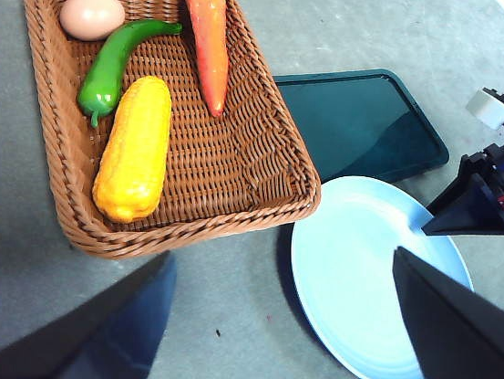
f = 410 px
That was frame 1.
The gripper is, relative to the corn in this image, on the right.
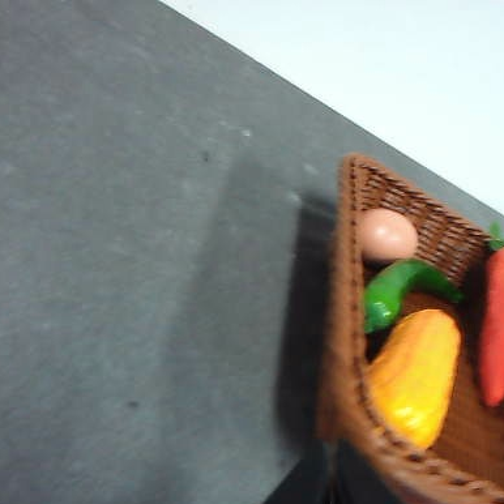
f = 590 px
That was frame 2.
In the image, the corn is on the right.
